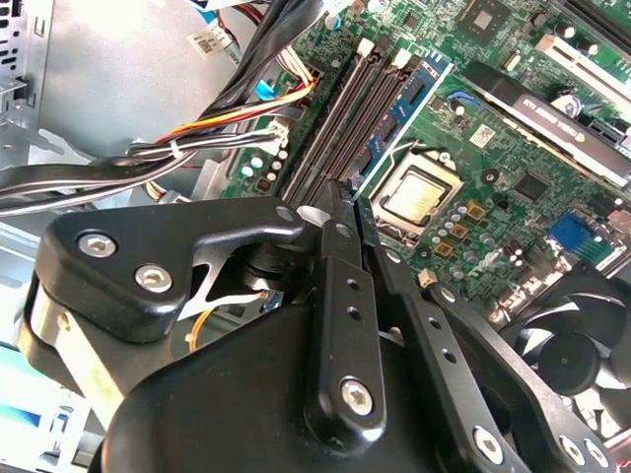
Straight-line distance, the point at column 306, row 111 to the processor socket at column 419, row 192: 9.5 cm.
The round fan at column 571, row 355 is at a depth of 22.0 cm.
From the lens, the processor socket at column 419, row 192 is about 26.9 cm away.
As the crow flies, the round fan at column 571, row 355 to the point at column 459, row 255 is 10.3 cm.
distance from the point at column 492, row 270 to the point at column 612, row 354 is roughly 11.0 cm
